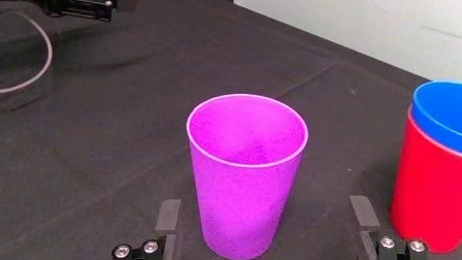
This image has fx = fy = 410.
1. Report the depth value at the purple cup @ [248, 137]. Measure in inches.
The camera is 9.9 inches from the purple cup @ [248, 137].
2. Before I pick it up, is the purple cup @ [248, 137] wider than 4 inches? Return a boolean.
false
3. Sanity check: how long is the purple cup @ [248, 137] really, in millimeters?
Estimated 93 millimeters.
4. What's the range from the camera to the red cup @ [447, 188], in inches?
It's roughly 8.6 inches from the lens.
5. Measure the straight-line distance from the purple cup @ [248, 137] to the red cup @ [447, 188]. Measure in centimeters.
The distance is about 11.4 centimeters.
